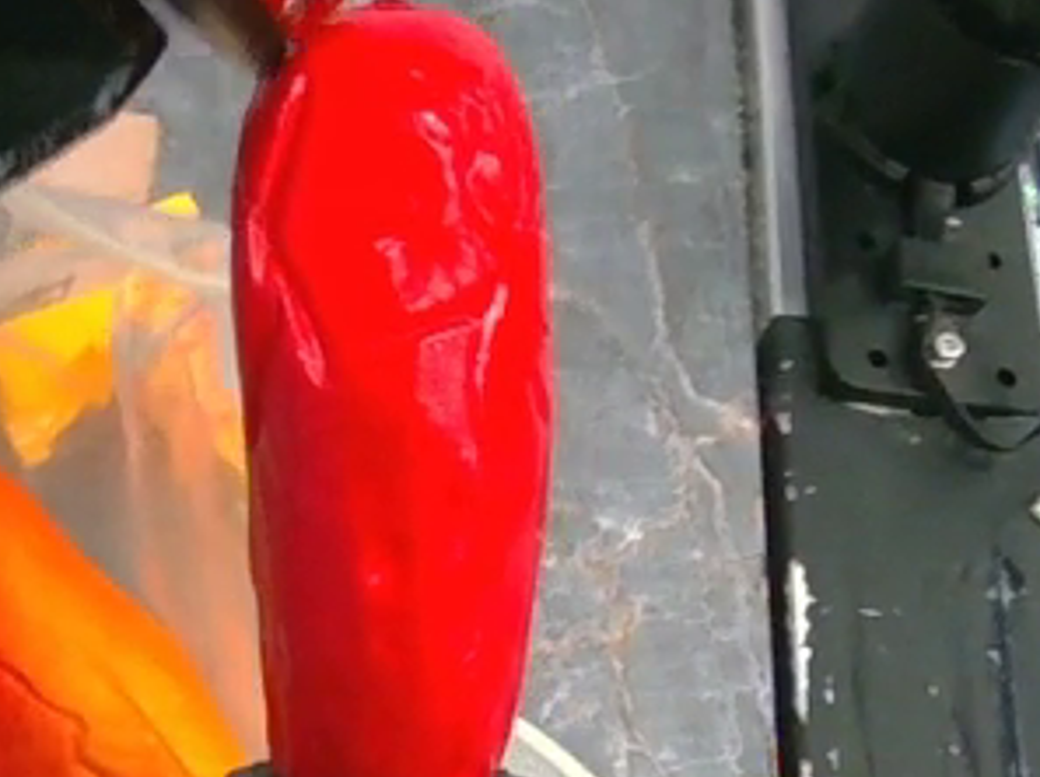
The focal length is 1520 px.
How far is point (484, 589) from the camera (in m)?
0.118
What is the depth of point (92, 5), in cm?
11.0
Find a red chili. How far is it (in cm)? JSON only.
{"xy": [397, 369], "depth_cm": 10.9}
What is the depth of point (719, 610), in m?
0.398
